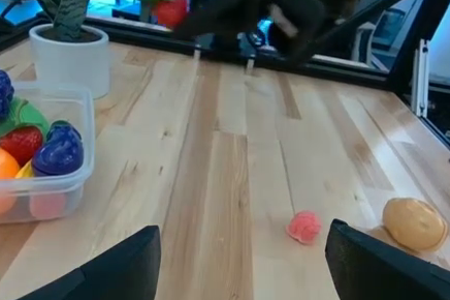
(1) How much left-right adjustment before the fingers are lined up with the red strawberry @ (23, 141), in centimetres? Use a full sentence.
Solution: Centering the tool tip on the red strawberry @ (23, 141) calls for a sideways translation of 16.1 cm left.
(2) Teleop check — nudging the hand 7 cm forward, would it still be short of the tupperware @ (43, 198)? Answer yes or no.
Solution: Yes
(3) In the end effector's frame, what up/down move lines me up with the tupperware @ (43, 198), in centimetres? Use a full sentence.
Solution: The gripper's vertical error to the tupperware @ (43, 198), expressed in its own frame, is 4.1 cm down.
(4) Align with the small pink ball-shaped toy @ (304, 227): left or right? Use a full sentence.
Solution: Measured against the claw, the small pink ball-shaped toy @ (304, 227) lies right.
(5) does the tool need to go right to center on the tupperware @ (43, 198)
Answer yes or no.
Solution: No
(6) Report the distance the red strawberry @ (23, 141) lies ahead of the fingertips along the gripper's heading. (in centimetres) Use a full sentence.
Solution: Only counting the approach direction, the red strawberry @ (23, 141) is forward of the fingertip plane by 16.3 cm.
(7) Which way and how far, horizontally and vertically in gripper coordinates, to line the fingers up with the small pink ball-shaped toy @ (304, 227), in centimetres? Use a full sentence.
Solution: The sideways and vertical offset from the gripper's axis to the small pink ball-shaped toy @ (304, 227) is 7.2 cm right and 8.4 cm down.
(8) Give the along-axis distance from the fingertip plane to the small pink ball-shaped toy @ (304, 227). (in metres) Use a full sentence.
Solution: The axial distance from the jaws to the small pink ball-shaped toy @ (304, 227) is 0.167 m.
